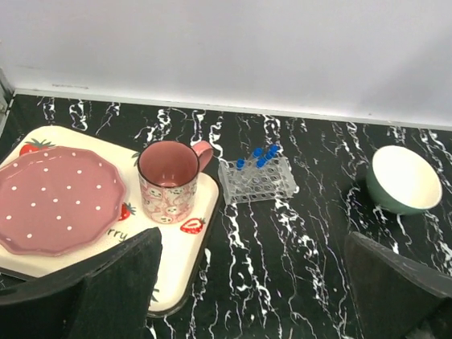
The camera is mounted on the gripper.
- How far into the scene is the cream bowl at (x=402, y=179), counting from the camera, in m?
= 0.676
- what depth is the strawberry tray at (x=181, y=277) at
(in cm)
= 48.1
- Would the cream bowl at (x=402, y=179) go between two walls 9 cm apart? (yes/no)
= No
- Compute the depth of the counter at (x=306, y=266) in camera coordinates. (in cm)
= 55.2
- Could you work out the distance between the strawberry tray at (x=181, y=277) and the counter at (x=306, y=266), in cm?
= 21.4
